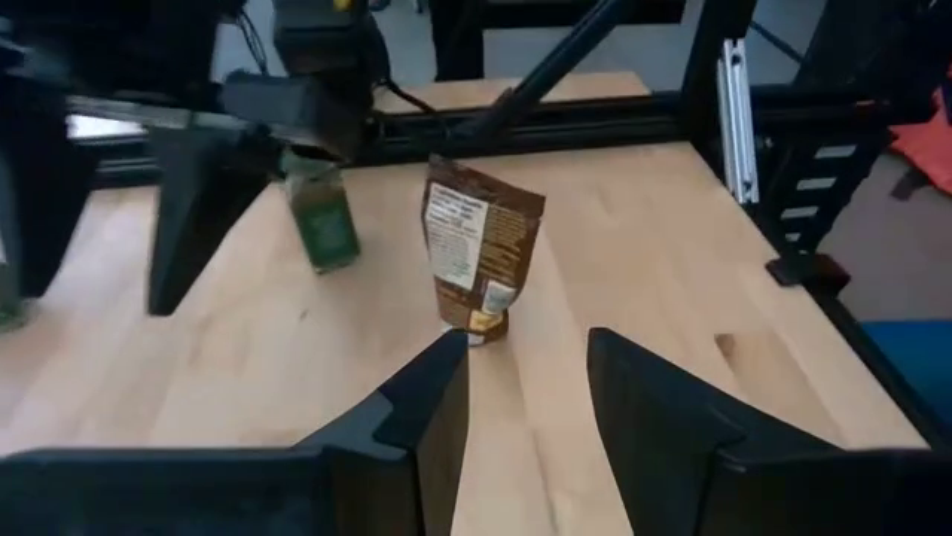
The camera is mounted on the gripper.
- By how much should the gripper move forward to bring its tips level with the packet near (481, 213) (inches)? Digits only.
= 7.2
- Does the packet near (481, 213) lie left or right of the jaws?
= left
